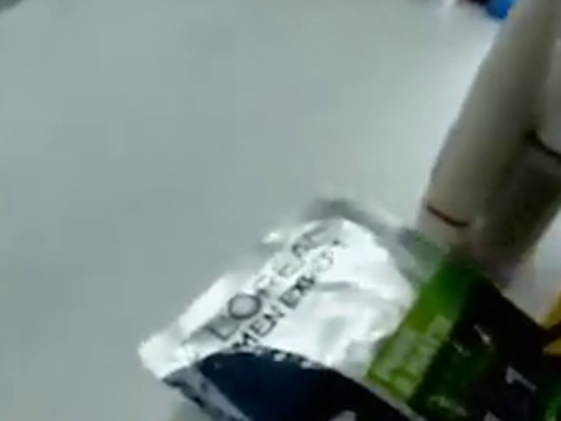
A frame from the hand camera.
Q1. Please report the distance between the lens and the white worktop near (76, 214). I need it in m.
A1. 0.22

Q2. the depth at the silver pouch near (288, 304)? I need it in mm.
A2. 148

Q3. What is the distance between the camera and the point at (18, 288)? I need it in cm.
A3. 18

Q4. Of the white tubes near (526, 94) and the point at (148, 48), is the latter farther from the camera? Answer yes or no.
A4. Yes

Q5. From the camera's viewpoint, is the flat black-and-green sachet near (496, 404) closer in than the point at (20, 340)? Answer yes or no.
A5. Yes

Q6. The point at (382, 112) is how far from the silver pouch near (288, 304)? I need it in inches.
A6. 9

